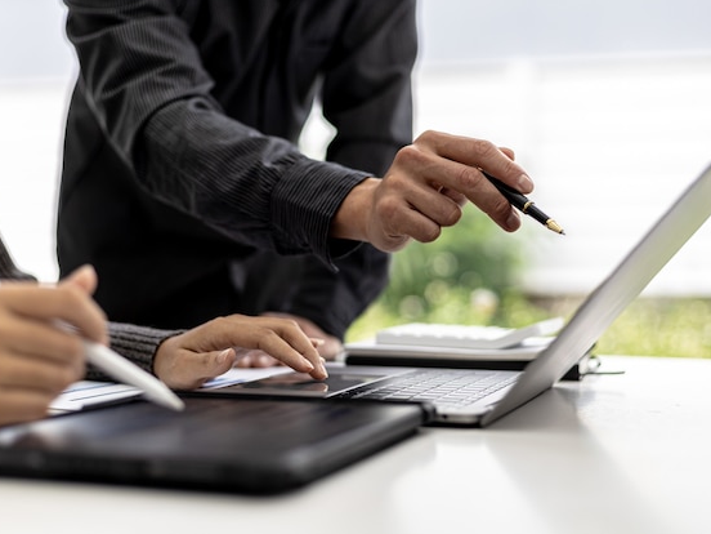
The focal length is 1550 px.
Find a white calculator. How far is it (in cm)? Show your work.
Location: (464, 334)
Edge pixels: (375, 337), (562, 326)
Size in pixels = sqrt((562 - 375)**2 + (337 - 326)**2) = 187 px
True size ~ 16.1 cm
Distance = focal length * true size / size in pixels = 1550 * 16.1 / 187 = 133.4 cm
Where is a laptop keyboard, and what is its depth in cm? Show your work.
Location: (439, 386)
Edge pixels: (348, 396), (514, 381)
Size in pixels = sqrt((514 - 348)**2 + (396 - 381)**2) = 167 px
True size ~ 11.9 cm
Distance = focal length * true size / size in pixels = 1550 * 11.9 / 167 = 110.4 cm
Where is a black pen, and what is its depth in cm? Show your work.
Location: (523, 204)
Edge pixels: (479, 169), (564, 234)
Size in pixels = sqrt((564 - 479)**2 + (234 - 169)**2) = 107 px
True size ~ 7.5 cm
Distance = focal length * true size / size in pixels = 1550 * 7.5 / 107 = 108.6 cm
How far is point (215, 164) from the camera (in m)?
1.308
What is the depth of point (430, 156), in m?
1.130
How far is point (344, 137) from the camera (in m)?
1.642
